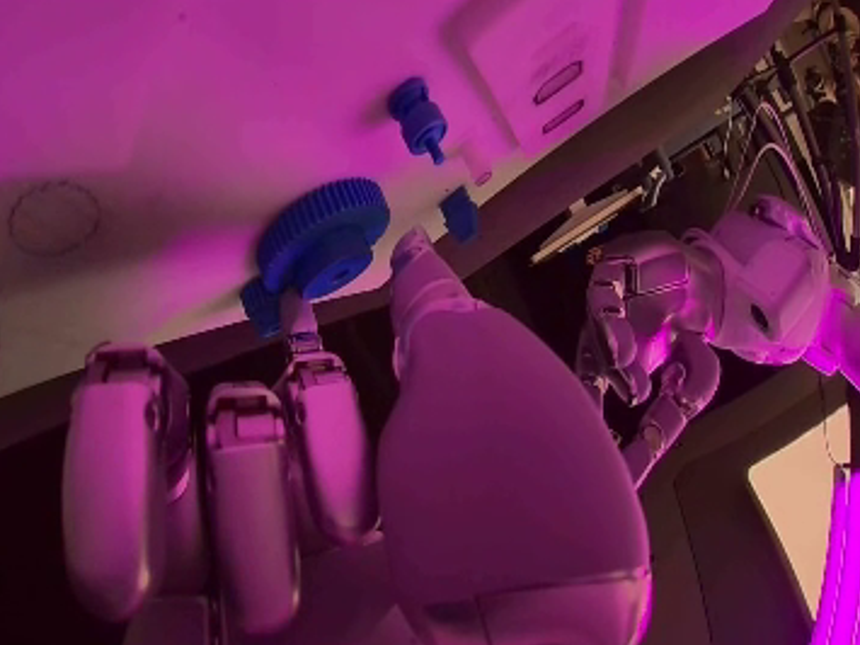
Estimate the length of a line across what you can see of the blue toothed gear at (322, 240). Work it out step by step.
Real size ≈ 5.3 cm
Edge pixels: (262, 281), (383, 201)
Size in the image = √((383 − 262)² + (281 − 201)²) = 145 px
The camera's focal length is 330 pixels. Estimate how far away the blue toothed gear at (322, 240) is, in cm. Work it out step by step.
Distance from the camera = focal length × real size ÷ size in the image = 330 × 5.3 ÷ 145 = 12.1 cm
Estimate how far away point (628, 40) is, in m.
0.088
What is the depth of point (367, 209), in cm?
11.8
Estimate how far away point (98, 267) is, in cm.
7.1
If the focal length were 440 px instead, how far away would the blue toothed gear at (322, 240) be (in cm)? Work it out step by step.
Distance from the camera = focal length × real size ÷ size in the image = 440 × 5.3 ÷ 145 = 16.1 cm
